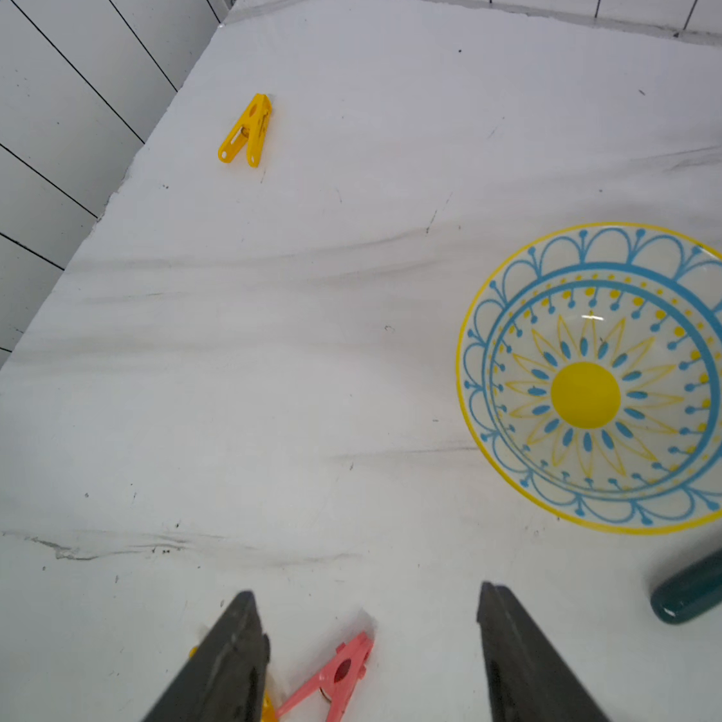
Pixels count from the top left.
<question>Horizontally in the image, which side of the yellow clothespin at x=251, y=126 is the gripper on?</question>
<answer>right</answer>
<question>Relative to the red clothespin at x=336, y=678, how far left/right, up/down and forward/back is the yellow clothespin at x=251, y=126, using the camera's directions? No need to be exact.</question>
<answer>left: 7 cm / up: 30 cm / forward: 11 cm</answer>
<question>To land on the green-handled gold spoon at x=697, y=590, should the yellow clothespin at x=251, y=126 move up or down on screen?</question>
<answer>down</answer>
<question>Against the green-handled gold spoon at x=697, y=590, is the yellow clothespin at x=251, y=126 nearer to or farther from the camera? Reply closer or farther.</question>
<answer>farther</answer>
<question>In relation to the red clothespin at x=336, y=678, is the green-handled gold spoon at x=697, y=590 right or left in the image?</question>
<answer>right</answer>
